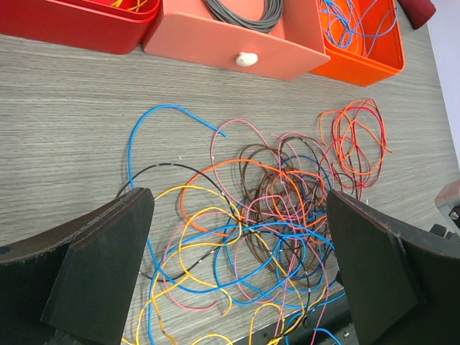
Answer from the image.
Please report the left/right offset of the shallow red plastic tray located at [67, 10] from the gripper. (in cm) Left: 11.2 cm
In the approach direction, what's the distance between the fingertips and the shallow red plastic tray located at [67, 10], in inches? 4.8 in
